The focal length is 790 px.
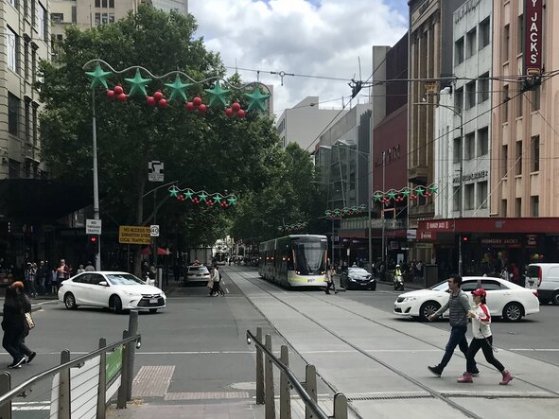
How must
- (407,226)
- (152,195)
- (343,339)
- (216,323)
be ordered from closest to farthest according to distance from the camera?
(343,339)
(216,323)
(152,195)
(407,226)

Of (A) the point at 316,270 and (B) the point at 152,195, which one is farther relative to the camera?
(B) the point at 152,195

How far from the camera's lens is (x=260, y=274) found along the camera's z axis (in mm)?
72426

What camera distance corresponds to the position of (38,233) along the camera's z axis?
45.5 meters

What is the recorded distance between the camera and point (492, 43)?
47.3 m

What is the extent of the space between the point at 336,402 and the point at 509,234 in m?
40.6

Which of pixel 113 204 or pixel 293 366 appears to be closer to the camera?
pixel 293 366

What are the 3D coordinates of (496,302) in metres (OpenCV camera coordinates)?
(7.00, 3.00, 25.13)

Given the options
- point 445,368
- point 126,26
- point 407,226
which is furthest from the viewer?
point 407,226

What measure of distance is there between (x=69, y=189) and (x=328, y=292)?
14.1 m

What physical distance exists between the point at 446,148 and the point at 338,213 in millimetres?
11984

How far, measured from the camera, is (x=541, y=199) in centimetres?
4057

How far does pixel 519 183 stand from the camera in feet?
143

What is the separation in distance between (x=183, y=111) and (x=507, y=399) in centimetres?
3172

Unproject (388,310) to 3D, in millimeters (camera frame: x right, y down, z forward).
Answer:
(4036, 3753, 29096)

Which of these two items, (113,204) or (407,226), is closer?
(113,204)

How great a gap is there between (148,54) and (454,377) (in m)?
31.2

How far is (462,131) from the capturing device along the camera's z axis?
175 feet

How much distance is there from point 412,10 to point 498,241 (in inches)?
1148

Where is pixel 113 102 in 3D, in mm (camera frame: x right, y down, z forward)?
(-8472, -5465, 41227)

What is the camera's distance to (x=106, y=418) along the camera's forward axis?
9591 millimetres

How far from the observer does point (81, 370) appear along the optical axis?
305 inches

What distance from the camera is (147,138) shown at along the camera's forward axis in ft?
138
